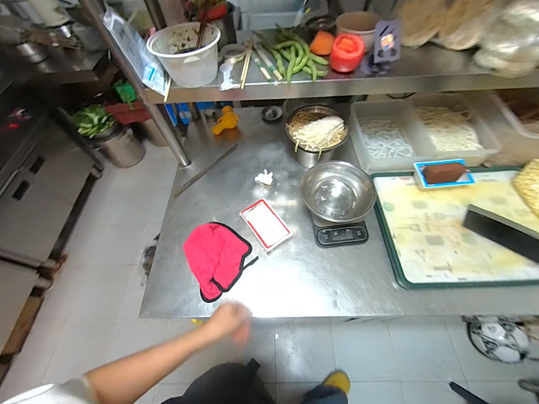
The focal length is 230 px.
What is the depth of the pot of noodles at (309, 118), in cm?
72.3
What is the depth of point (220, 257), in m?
0.597
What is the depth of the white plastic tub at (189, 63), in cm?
55.2
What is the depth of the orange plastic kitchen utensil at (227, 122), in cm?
88.0
